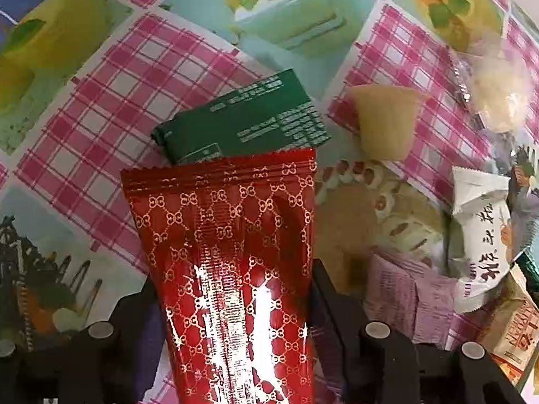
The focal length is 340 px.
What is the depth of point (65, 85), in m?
0.162
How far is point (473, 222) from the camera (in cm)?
16.3
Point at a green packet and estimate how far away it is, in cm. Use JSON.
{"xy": [268, 116], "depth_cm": 14.7}
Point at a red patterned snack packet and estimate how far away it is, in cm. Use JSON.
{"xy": [225, 229], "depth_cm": 9.9}
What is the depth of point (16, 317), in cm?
13.4
